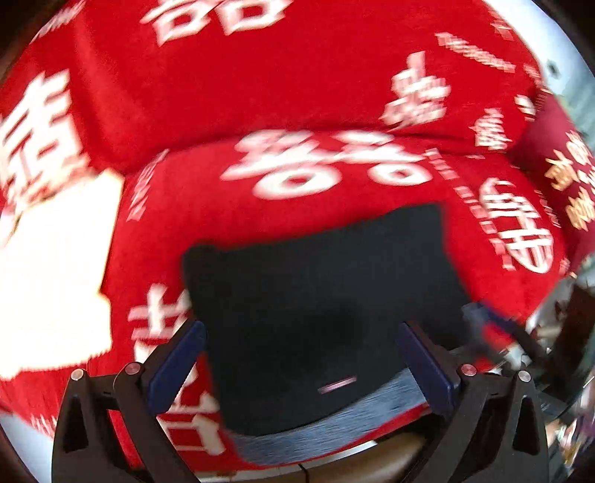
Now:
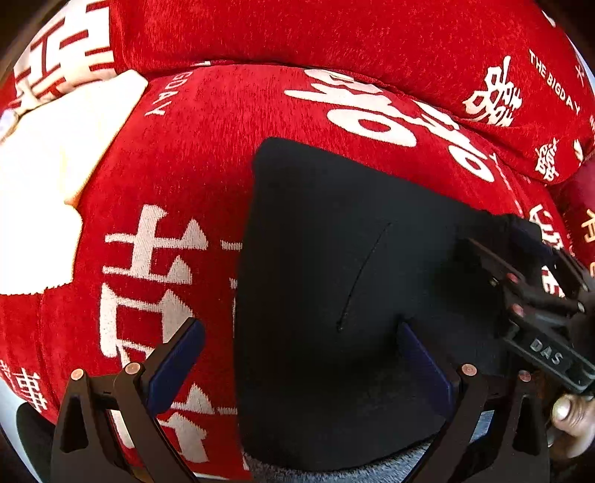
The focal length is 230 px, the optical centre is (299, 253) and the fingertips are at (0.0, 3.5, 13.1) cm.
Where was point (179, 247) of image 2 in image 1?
[179, 310]
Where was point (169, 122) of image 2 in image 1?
[148, 220]
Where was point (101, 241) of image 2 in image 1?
[127, 315]
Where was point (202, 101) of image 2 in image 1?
[167, 197]
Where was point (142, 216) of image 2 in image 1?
[151, 293]
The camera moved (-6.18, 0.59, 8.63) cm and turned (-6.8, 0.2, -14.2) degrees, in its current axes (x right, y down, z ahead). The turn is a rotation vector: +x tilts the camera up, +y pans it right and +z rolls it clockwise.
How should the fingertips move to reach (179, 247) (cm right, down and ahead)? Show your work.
In image 1: (179, 310)
Lens distortion: too large to triangulate
Estimated depth ≈ 14.3 cm
Right of the camera ≈ -8.3 cm
Down from the camera ≈ -0.4 cm
Offset = (right, down, depth) − fingertips = (-8.3, -0.4, 14.3) − (0.0, 3.5, 13.1) = (-8.3, -3.9, 1.2) cm
Between the fingers? no
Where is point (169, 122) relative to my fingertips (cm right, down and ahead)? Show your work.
In image 1: (148, 220)
Lens distortion: too large to triangulate
Estimated depth ≈ 18.5 cm
Right of the camera ≈ -13.7 cm
Down from the camera ≈ -13.8 cm
Offset = (right, down, depth) − fingertips = (-13.7, -13.8, 18.5) − (0.0, 3.5, 13.1) = (-13.7, -17.3, 5.4) cm
Between the fingers? no
